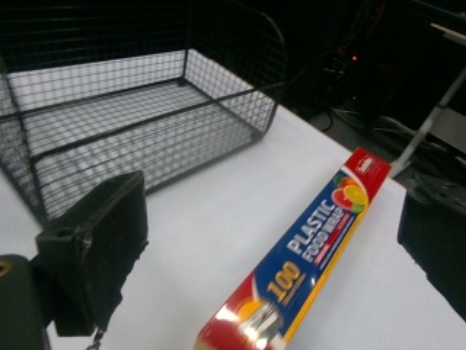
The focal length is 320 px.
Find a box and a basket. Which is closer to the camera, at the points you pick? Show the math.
Box: at (312, 248), depth: about 28.8 cm
Basket: at (114, 110), depth: about 46.1 cm
Comparison: 28.8 < 46.1
Closer to the camera: box
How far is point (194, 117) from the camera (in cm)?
49.2
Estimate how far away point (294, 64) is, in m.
1.72
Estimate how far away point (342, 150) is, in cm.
52.7
